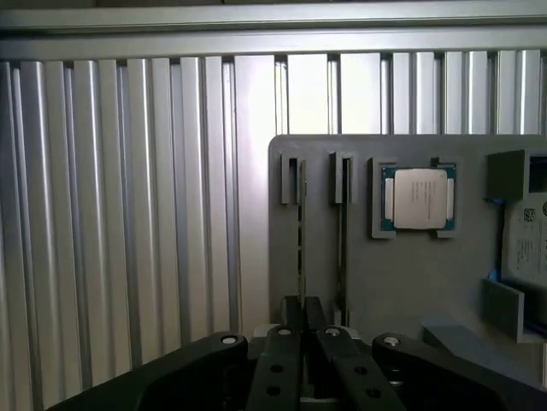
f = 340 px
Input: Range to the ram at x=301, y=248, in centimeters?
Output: approx. 25.0cm
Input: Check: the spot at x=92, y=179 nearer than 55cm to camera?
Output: yes
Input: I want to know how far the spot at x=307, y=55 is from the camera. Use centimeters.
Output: approx. 25.2cm
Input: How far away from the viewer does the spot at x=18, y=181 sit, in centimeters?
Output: approx. 25.5cm
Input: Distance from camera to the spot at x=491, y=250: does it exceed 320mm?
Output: no
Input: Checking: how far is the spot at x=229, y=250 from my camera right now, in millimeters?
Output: approx. 259mm
